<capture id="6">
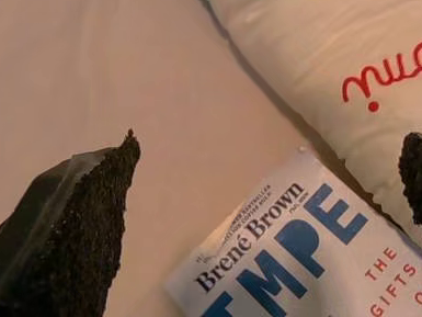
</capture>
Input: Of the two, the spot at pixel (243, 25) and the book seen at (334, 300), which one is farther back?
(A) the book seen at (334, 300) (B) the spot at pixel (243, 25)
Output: B
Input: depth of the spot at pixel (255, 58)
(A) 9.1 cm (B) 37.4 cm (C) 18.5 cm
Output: B
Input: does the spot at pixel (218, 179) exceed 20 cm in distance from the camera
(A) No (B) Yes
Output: B
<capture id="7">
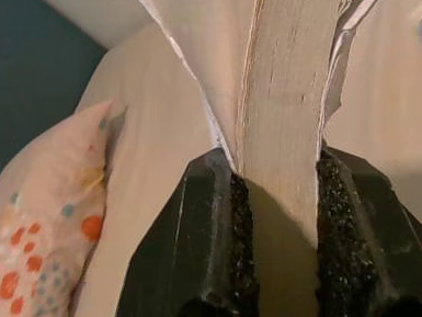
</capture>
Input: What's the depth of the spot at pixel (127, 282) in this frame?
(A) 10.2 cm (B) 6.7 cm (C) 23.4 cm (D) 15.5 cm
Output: B
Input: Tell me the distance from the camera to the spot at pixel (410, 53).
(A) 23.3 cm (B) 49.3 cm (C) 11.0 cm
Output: B
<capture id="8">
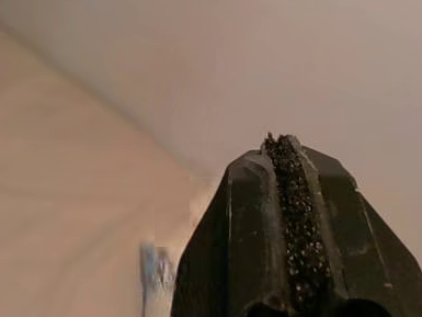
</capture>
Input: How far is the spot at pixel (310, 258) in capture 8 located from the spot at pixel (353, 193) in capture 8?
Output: 1.8 cm.
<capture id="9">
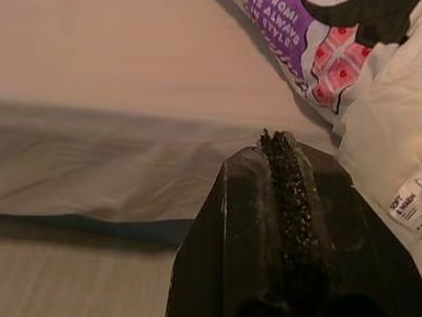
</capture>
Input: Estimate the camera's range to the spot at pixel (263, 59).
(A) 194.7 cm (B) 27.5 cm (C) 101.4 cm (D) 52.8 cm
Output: D
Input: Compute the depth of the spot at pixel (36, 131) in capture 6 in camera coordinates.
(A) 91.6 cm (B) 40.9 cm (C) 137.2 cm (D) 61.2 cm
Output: B
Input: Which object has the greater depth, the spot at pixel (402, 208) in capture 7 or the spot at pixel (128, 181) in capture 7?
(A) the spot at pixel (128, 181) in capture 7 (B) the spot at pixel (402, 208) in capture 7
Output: A
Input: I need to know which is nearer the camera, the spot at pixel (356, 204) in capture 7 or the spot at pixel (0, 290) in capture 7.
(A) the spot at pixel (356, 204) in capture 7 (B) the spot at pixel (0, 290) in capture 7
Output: A
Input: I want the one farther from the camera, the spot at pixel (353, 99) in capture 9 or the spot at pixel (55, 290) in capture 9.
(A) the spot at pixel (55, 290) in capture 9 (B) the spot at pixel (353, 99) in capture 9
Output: A
